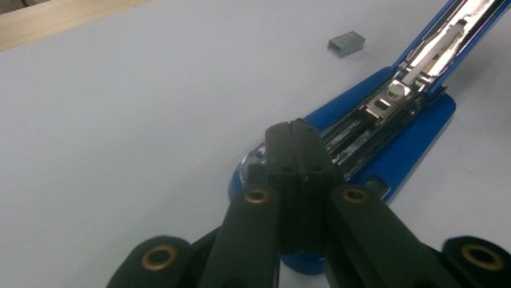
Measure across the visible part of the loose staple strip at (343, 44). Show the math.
Actual size ≈ 2.5 cm
Endpoints: (331, 50), (362, 37)
Size in pixels = sqrt((362 - 331)^2 + (50 - 37)^2) = 34 px
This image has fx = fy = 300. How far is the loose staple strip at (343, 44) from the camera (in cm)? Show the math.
Depth = focal length * actual size / size in pixels = 300 * 2.5 / 34 = 22.1 cm
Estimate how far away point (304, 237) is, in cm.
8.0
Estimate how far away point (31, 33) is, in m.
0.249
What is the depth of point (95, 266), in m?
0.115
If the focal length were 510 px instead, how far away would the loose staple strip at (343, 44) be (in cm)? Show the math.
Depth = focal length * actual size / size in pixels = 510 * 2.5 / 34 = 37.5 cm
